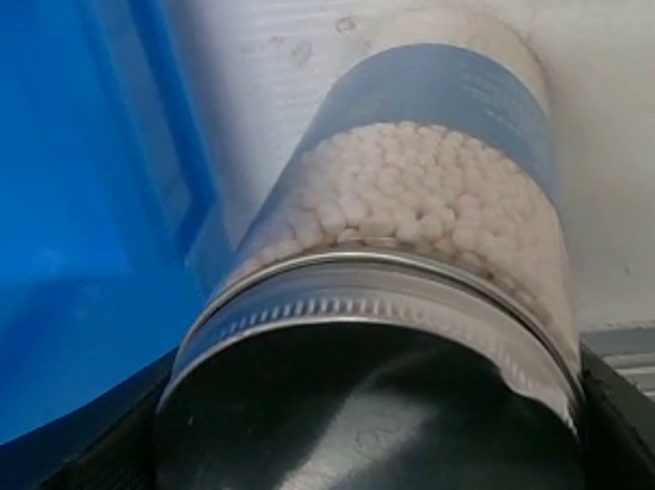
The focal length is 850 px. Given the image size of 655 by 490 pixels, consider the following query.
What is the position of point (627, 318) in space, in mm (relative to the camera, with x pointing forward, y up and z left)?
(264, -24, -97)

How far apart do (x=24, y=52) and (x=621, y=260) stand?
0.186 m

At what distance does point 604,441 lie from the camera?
0.355 feet

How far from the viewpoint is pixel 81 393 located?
224 millimetres

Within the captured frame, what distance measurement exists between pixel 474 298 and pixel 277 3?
153 mm

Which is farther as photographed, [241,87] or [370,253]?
[241,87]

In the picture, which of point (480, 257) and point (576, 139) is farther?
point (576, 139)

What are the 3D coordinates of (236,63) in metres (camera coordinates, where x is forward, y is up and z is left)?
(0.245, 0.051, 0.025)

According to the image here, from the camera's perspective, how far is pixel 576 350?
11.5cm

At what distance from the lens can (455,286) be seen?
0.344 ft

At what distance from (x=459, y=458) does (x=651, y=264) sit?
0.578 ft

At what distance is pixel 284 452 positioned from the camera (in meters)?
0.104

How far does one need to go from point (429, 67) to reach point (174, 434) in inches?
4.05

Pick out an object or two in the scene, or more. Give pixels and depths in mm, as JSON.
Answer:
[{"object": "held cylinder", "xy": [407, 234], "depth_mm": 114}, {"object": "white-blue cylinder", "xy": [424, 182], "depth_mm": 128}]

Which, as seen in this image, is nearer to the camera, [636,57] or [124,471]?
[124,471]

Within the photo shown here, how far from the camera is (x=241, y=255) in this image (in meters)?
0.128

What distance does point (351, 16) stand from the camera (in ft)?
0.767

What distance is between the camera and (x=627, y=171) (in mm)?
241
